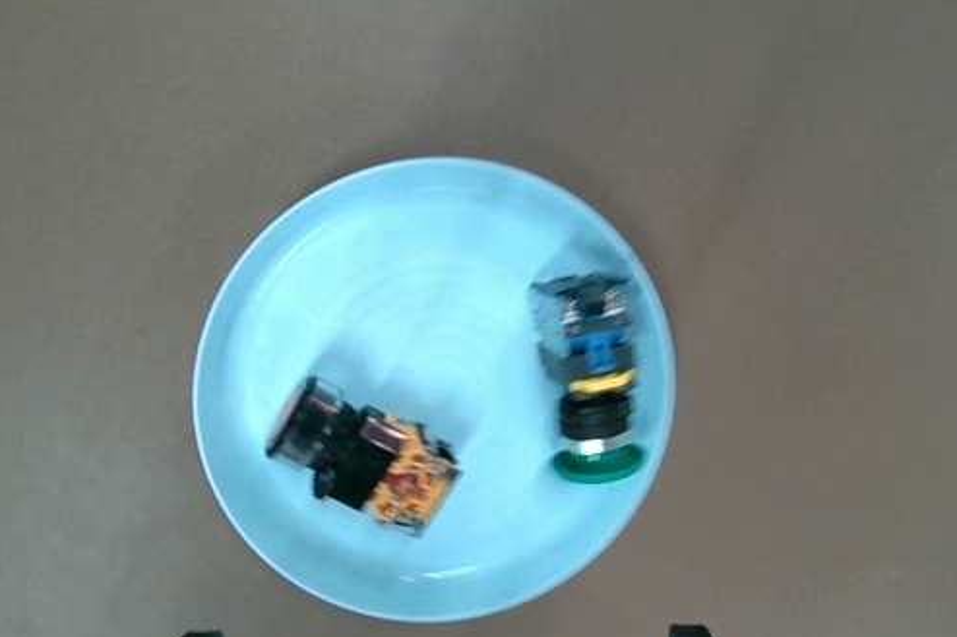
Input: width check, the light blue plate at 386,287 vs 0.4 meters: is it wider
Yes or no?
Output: No.
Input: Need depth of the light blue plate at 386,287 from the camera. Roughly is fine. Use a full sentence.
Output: From the lens, the light blue plate at 386,287 is about 0.29 meters away.
